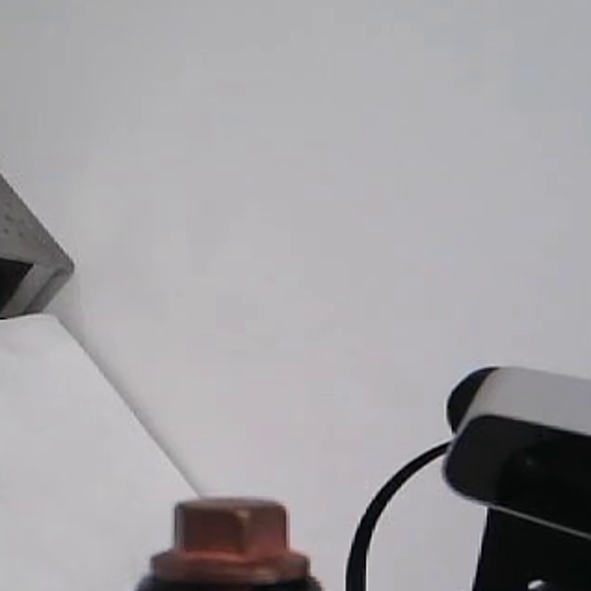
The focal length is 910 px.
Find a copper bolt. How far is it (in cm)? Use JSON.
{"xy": [233, 539], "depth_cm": 10.9}
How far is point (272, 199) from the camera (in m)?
0.876
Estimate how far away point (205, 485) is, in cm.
92.7
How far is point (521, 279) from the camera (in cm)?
77.5
